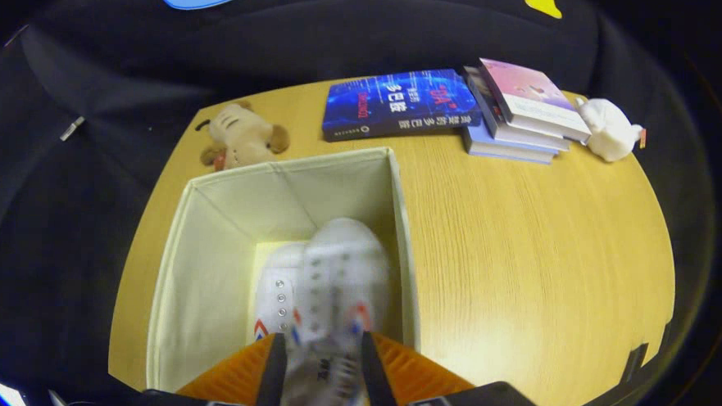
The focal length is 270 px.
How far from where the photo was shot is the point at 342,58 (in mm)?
608

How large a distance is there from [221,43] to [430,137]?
590 millimetres

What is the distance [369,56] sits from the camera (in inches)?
23.79

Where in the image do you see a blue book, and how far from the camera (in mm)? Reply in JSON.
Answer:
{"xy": [399, 103], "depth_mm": 432}

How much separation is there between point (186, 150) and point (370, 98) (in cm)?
48.1

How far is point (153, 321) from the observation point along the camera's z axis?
5.47 inches

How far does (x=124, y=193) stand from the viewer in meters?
0.672

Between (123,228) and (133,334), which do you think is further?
(123,228)

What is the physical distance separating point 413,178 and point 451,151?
0.095m

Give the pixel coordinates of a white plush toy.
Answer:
(611, 131)

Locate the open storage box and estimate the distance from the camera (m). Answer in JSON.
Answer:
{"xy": [219, 254], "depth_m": 0.247}

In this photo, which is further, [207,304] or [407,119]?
[407,119]

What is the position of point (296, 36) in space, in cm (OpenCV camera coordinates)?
(-13.8, -48.7, 53.6)

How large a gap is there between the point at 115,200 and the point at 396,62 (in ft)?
3.283

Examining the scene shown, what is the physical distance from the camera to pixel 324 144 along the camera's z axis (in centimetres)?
47.3

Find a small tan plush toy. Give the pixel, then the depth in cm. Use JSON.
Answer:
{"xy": [243, 141], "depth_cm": 41.8}

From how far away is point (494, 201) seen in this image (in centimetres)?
36.7

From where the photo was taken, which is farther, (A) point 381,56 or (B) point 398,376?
(A) point 381,56

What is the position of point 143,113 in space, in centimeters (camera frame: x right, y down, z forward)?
(-70.5, -38.2, 63.6)

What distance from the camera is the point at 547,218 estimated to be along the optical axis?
1.108 ft

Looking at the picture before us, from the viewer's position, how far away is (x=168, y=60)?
51.4 centimetres

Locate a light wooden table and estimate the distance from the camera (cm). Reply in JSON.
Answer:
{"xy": [530, 270], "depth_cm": 29.6}
